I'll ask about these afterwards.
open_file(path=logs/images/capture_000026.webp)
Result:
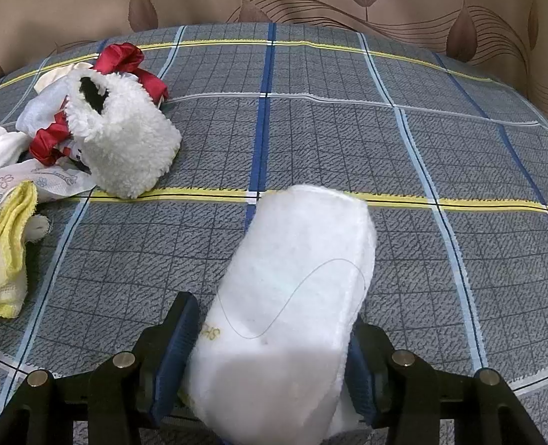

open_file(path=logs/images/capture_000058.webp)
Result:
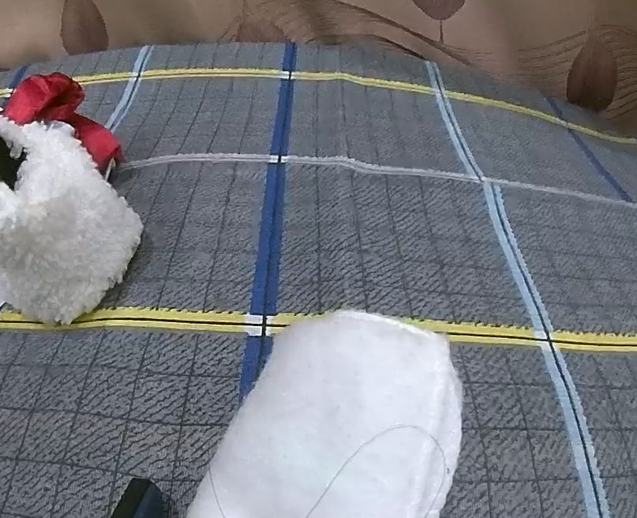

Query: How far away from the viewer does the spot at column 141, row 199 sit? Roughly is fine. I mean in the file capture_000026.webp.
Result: around 16 centimetres
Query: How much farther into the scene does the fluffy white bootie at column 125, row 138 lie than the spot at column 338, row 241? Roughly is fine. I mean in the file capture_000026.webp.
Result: around 4 centimetres
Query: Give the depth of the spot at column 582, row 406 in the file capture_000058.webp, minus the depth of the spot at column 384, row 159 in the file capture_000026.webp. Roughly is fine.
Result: -4 centimetres
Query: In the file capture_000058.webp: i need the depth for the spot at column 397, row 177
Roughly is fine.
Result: around 24 centimetres
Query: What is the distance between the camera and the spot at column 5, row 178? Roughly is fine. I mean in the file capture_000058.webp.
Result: around 13 centimetres
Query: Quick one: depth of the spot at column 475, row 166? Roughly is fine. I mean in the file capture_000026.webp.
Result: around 18 centimetres
